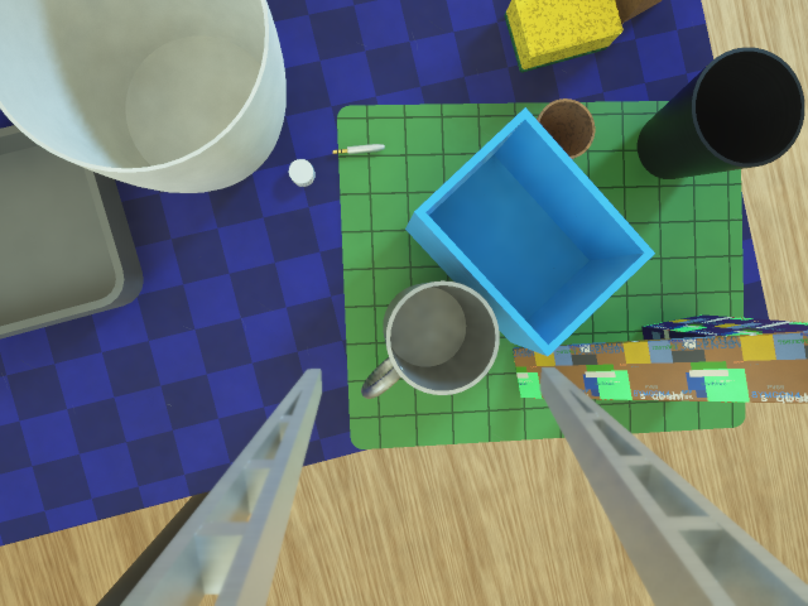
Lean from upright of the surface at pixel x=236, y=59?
90°.

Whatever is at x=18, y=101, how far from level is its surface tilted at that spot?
89°.

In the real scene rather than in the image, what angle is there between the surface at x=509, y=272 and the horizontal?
0°.

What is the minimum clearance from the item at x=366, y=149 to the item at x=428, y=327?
12.9 centimeters.

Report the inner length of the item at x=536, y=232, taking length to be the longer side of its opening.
13.6 centimeters.

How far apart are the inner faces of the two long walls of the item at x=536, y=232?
10.2 centimeters.

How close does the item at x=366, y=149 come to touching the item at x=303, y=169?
2.3 centimeters.

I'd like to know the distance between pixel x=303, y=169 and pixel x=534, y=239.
22.3 centimeters.

